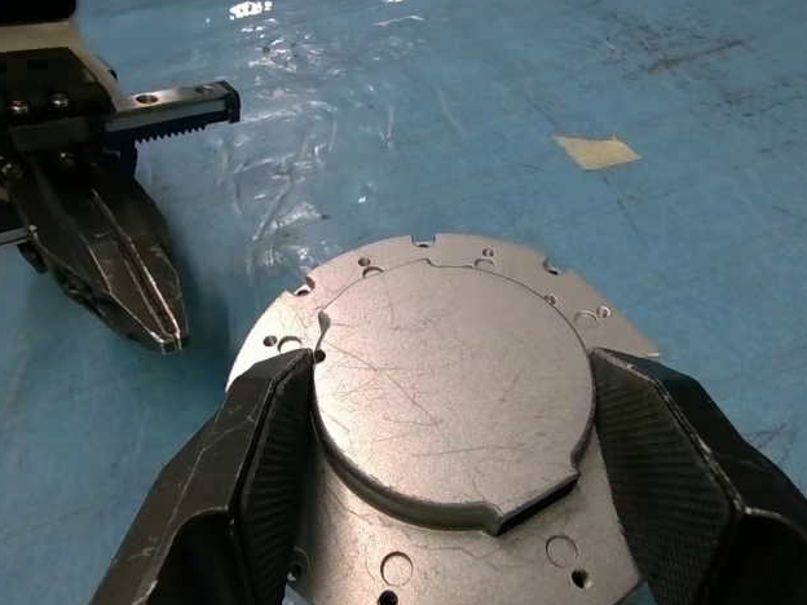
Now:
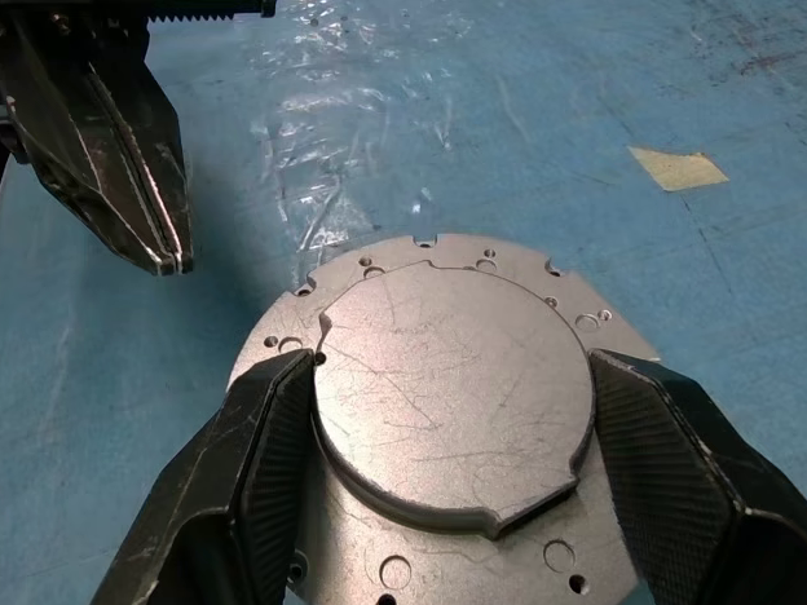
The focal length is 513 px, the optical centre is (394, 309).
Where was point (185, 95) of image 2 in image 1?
hidden
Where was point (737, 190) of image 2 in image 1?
[650, 165]
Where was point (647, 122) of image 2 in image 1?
[569, 115]
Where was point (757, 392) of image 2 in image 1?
[673, 328]
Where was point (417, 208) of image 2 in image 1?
[362, 199]
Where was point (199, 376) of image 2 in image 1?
[158, 356]
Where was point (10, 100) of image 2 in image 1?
moved
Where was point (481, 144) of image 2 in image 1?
[421, 141]
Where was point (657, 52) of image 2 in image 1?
[576, 59]
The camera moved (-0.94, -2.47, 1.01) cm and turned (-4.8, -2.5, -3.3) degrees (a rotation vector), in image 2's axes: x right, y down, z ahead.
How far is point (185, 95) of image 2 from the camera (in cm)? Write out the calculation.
Same point in image 1: hidden, so can't triangulate
Estimated depth: about 25.6 cm
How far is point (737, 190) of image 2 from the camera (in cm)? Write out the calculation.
Same point in image 1: (650, 165)
Lens distortion: small
With the camera's turn undone = (650, 165) rotated by (4.8, 2.5, 3.3) degrees = (696, 130)
Shift in y = 130 - 190 = -60 px
Pixels from centre = 130 - 309 = -179 px
Depth = (focal length * move down - pixels from centre * move ahead) / shift = (513 * (-2.47) - (-179) * 1.01) / (-60) = (-1267.11 - (-180.79)) / (-60) = -1086.32 / (-60) = 18.1 cm
